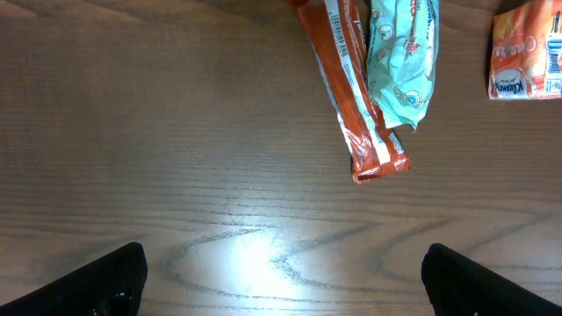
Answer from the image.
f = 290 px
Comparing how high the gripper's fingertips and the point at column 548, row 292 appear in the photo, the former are higher.
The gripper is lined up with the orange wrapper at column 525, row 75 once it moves 20.1 cm right and 3.2 cm up.
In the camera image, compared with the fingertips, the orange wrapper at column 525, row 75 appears higher.
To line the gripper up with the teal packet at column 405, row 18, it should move 8.9 cm right and 7.3 cm up.
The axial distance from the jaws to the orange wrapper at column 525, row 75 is 16.9 cm.
